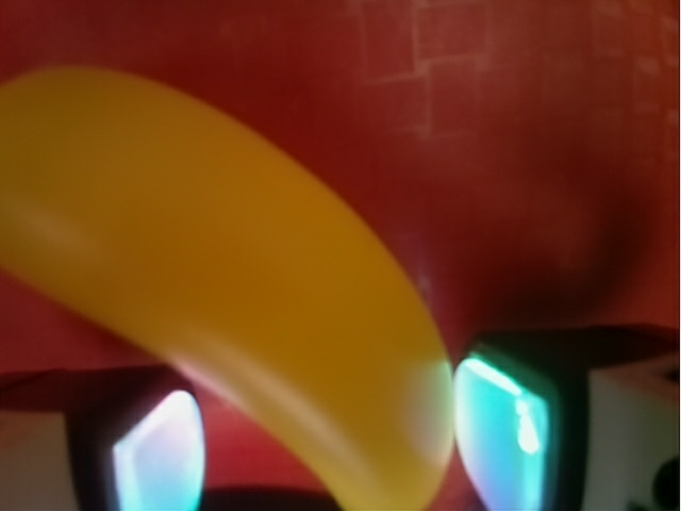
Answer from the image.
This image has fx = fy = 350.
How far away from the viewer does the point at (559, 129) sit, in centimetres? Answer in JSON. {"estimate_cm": 6.3}
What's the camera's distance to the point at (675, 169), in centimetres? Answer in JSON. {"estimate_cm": 6.6}
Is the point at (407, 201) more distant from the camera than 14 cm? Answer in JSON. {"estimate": false}
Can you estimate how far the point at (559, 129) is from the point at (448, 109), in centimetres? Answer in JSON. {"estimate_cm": 2.2}
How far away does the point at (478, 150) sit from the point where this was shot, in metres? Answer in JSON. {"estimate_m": 0.064}
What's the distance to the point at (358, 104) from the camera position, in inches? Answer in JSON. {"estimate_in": 2.4}
